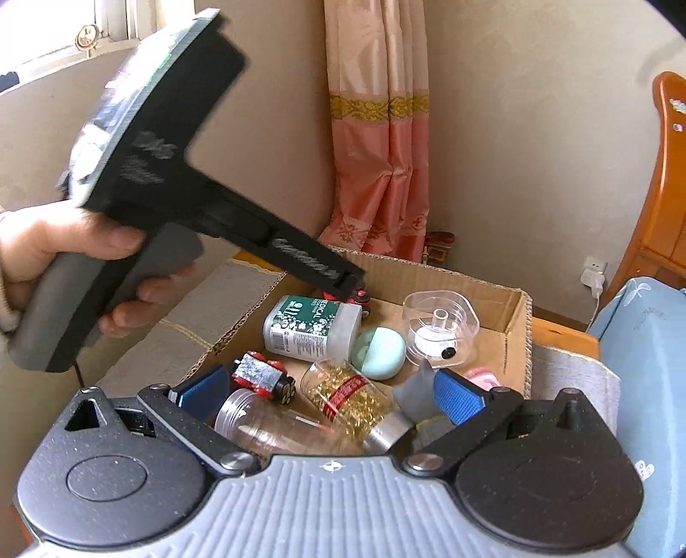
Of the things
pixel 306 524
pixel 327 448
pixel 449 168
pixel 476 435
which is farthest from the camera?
pixel 449 168

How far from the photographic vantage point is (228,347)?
0.883 ft

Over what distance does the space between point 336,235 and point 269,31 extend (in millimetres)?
521

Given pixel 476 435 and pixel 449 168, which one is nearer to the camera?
pixel 476 435

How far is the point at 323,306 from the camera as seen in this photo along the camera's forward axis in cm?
31.3

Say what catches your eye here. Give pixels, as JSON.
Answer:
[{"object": "clear plastic container", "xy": [440, 326]}, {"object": "clear jar", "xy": [266, 423]}]

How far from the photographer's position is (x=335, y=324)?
289 mm

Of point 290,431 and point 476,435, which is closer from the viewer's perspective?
point 476,435

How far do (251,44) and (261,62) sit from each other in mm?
44

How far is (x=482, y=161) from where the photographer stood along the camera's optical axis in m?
0.848

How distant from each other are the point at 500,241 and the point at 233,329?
0.985m

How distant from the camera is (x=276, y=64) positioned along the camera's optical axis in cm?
49.9

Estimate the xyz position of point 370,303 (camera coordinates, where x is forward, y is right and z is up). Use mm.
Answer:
(382, 49, -9)

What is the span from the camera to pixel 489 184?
87.9cm

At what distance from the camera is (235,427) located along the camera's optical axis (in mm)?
211

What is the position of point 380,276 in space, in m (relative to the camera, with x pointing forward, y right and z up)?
(0.363, 0.059, 0.022)

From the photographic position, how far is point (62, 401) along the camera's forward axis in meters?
0.306

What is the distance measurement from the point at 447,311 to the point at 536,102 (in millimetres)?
811
